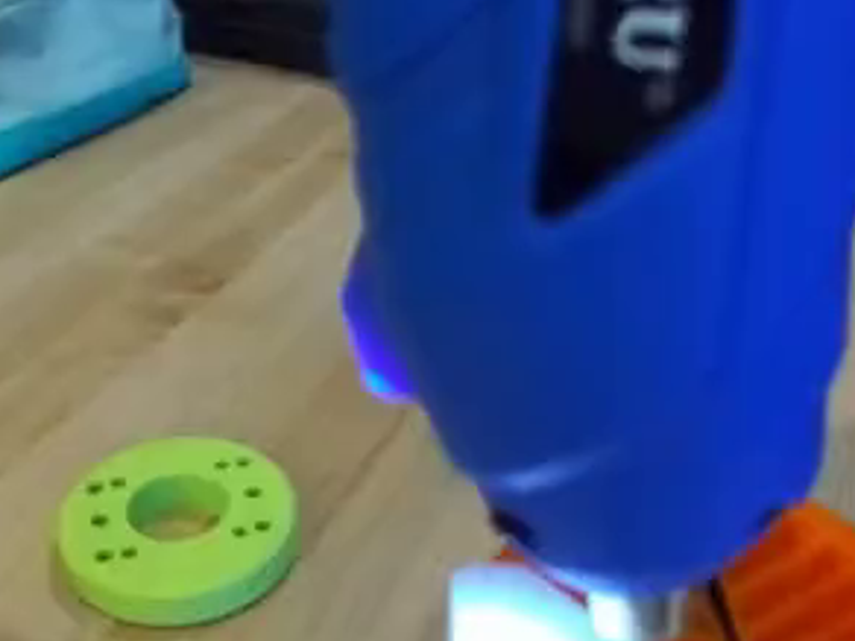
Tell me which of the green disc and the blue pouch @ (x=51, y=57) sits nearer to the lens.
green disc
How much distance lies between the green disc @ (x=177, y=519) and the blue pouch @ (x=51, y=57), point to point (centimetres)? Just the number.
40.7
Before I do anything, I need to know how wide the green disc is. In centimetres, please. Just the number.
8.7
